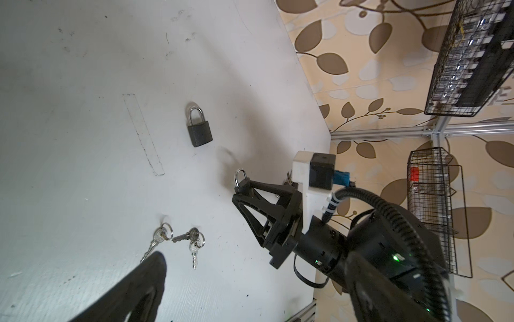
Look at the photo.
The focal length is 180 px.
Depth of the key at pixel <191, 235> from the viewer? Round it. Roughly 10 inches.
What is the distance between the camera and the padlock at pixel <199, 130>? Round it. 10 inches.
Measured side to side, is the padlock at pixel <199, 130> larger than 0.67 inches? Yes.
Work out how far the key at pixel <191, 235> is from the padlock at pixel <199, 130>. Round it. 5 inches
